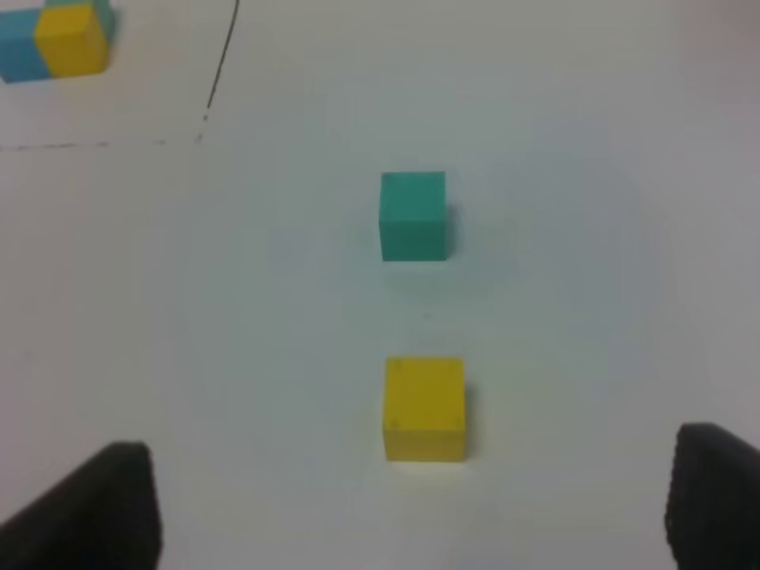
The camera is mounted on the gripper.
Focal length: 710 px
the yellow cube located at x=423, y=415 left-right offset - Right 18mm
